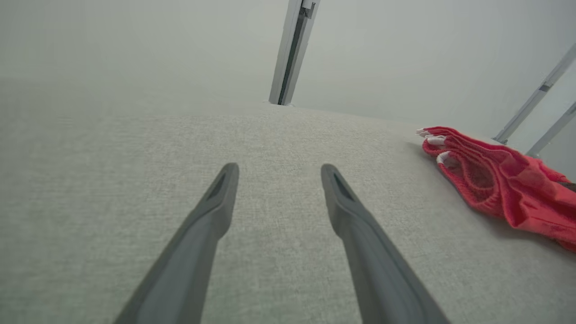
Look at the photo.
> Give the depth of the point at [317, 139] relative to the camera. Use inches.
10.1 in
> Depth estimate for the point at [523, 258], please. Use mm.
177 mm
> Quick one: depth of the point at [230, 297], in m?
0.109 m
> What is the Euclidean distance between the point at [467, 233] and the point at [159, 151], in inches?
10.7 in
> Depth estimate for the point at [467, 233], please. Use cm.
18.5 cm
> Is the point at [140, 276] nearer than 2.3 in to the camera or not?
no
